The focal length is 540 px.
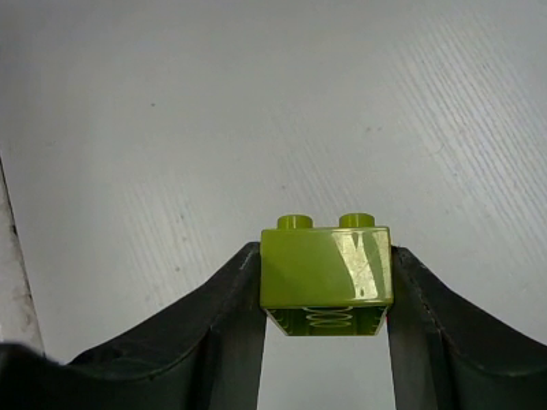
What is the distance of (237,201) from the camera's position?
0.367 m

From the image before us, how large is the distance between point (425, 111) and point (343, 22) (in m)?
0.092

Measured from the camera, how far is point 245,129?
37.9 cm

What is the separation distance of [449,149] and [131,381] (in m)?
0.311

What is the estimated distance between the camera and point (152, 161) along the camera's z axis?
39.4 cm

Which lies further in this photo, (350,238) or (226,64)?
(226,64)

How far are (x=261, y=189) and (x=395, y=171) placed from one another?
90 millimetres

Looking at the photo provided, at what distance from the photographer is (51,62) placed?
448 mm

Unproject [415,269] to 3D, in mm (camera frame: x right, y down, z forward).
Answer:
(32, 14, 118)

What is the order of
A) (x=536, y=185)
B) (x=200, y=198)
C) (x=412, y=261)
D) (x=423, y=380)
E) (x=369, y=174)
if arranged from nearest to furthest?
1. (x=423, y=380)
2. (x=412, y=261)
3. (x=536, y=185)
4. (x=369, y=174)
5. (x=200, y=198)

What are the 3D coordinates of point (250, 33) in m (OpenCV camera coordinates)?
(-0.016, -0.128, 0.400)

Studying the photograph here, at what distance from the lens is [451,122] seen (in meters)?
0.337

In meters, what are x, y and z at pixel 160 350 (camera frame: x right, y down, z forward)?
(-0.016, 0.021, 0.080)

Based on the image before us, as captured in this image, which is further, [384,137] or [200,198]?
[200,198]

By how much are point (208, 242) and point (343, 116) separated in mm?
123

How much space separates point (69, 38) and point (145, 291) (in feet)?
0.737

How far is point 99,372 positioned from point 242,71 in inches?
14.28

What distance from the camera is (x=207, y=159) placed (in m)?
0.382

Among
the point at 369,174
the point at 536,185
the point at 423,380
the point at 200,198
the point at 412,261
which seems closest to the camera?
the point at 423,380

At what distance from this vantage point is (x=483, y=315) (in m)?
0.091

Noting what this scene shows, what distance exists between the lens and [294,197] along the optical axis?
0.355 metres

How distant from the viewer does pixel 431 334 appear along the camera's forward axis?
82 mm
